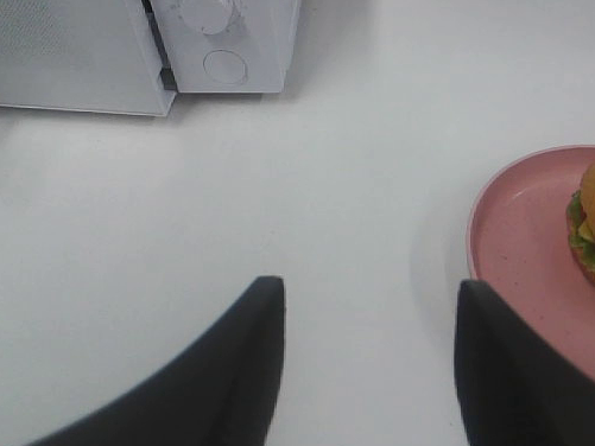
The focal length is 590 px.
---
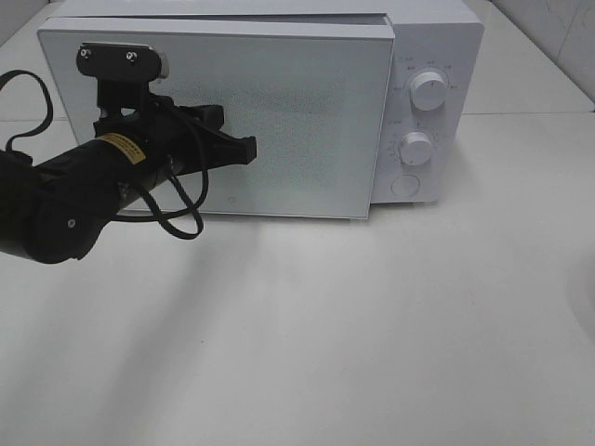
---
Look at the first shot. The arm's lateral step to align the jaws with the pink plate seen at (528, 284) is 10.8 centimeters right.
